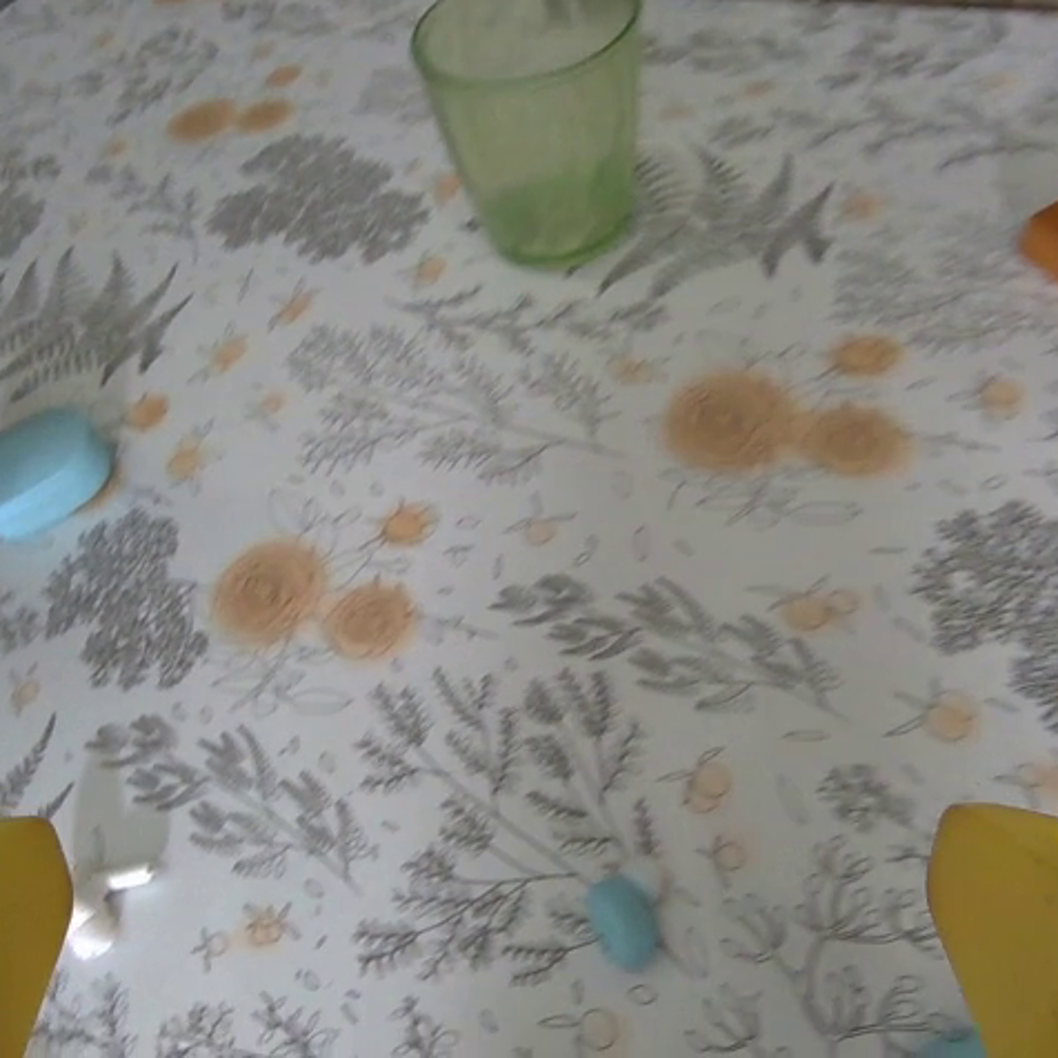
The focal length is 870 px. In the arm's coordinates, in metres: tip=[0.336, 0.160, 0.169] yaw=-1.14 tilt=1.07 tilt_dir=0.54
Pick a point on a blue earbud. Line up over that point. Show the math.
Blue earbud: pixel (619, 921)
Spot straight below the gripper: (617, 1013)
Offset right in the image ≈ 0.003 m
Offset up in the image ≈ 0.018 m
Image right, in the arm's axes = (cos(yaw), sin(yaw)) = (cos(-1.14), sin(-1.14)) = (0.418, -0.909)
Image up, in the arm's axes = (-sin(yaw), cos(yaw)) = (0.909, 0.418)
Move = offset right × image right + offset up × image up = 0.003 × (0.418, -0.909) + 0.018 × (0.909, 0.418) = (0.018, 0.005) m
New position = tip + move = (0.336, 0.160) + (0.018, 0.005) = (0.354, 0.165) m
Length of the move = √(0.018² + 0.005²) = 0.019 m
Already lined up (within 0.02 m)? 0.019 < 0.02, so yes
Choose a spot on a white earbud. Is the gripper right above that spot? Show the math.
White earbud: pixel (96, 932)
Spot straight below the gripper: (617, 1013)
Offset right in the image ≈ -0.147 m
Offset up in the image ≈ 0.025 m
Image right, in the arm's axes = (cos(yaw), sin(yaw)) = (cos(-1.14), sin(-1.14)) = (0.418, -0.909)
Image up, in the arm's axes = (-sin(yaw), cos(yaw)) = (0.909, 0.418)
Move = offset right × image right + offset up × image up = -0.147 × (0.418, -0.909) + 0.025 × (0.909, 0.418) = (-0.039, 0.144) m
New position = tip + move = (0.336, 0.160) + (-0.039, 0.144) = (0.297, 0.304) m
Length of the move = √((-0.039)² + 0.144²) = 0.149 m
Lined up (within 0.02 m)? 0.149 ≥ 0.02, so no
